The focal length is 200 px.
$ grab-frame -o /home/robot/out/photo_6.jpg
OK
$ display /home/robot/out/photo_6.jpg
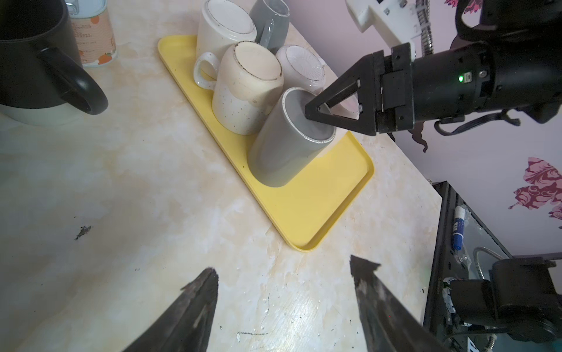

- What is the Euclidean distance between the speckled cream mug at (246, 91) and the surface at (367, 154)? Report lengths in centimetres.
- approx 29.4 cm
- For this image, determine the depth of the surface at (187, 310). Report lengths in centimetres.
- Its depth is about 6.8 cm.
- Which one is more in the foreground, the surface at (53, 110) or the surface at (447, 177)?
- Should be the surface at (53, 110).
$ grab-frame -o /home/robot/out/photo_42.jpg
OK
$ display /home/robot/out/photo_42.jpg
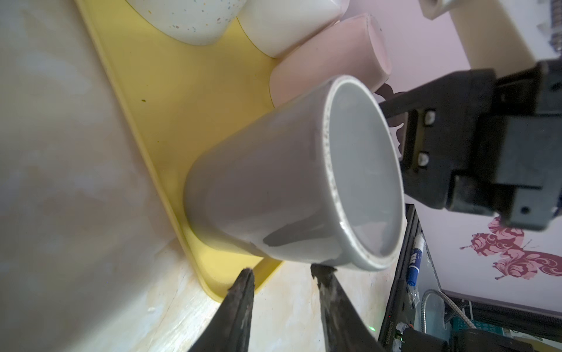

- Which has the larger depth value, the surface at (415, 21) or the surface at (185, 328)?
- It would be the surface at (415, 21).
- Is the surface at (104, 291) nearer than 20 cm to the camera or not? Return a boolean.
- true
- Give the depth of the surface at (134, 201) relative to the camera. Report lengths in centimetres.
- Its depth is about 11.8 cm.
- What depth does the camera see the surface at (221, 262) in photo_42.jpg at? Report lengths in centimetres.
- Depth: 14.5 cm.
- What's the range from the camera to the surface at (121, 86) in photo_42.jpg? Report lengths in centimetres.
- Close to 12.1 cm.
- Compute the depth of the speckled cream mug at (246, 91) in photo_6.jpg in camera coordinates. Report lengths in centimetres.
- 24.5 cm from the camera.
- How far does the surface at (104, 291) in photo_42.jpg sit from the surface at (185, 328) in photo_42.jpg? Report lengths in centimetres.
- 5.2 cm or so.
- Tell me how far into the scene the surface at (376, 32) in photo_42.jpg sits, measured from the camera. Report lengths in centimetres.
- About 16.4 cm.
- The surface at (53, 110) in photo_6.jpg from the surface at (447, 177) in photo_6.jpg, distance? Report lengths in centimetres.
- approx 80.6 cm
